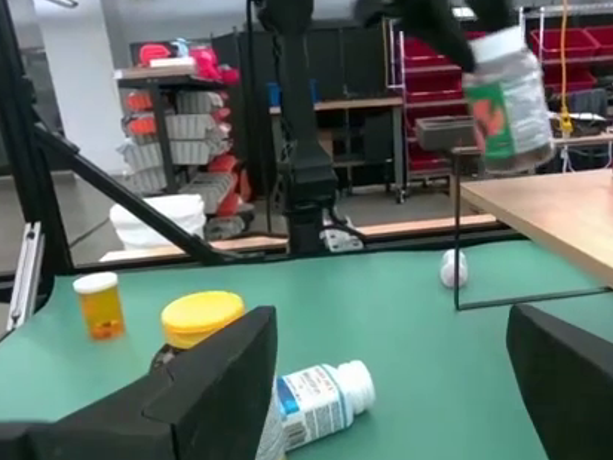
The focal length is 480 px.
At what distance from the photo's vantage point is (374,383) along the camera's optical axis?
0.42 m

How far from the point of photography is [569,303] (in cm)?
51.8

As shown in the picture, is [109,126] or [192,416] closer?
[192,416]

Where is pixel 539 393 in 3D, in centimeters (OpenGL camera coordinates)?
(4.5, -3.1, -8.7)

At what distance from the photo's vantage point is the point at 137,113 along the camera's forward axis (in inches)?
105.52

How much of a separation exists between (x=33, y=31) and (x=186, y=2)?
1.45 m

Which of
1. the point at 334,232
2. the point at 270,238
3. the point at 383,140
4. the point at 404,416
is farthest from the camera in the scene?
the point at 383,140

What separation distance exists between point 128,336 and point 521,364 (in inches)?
20.79

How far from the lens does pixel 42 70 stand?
481.1 cm

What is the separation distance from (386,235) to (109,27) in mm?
4836

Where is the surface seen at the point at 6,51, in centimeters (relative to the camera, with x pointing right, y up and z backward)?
(-37.1, 22.2, -63.0)

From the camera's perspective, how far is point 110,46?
4.76 m

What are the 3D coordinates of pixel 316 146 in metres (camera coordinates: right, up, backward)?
(0.016, 0.118, -0.680)

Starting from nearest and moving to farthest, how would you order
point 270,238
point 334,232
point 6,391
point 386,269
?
point 6,391
point 386,269
point 334,232
point 270,238

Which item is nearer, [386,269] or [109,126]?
[386,269]

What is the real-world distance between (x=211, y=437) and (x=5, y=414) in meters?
0.46

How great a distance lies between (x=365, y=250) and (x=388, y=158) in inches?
140.47

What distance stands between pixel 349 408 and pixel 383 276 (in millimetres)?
305

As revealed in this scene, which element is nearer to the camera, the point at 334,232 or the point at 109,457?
the point at 109,457

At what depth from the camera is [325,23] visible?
165.47 inches

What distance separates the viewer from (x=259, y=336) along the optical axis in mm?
90

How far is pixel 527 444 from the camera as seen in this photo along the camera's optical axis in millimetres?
328

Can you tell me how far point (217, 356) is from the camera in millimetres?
79
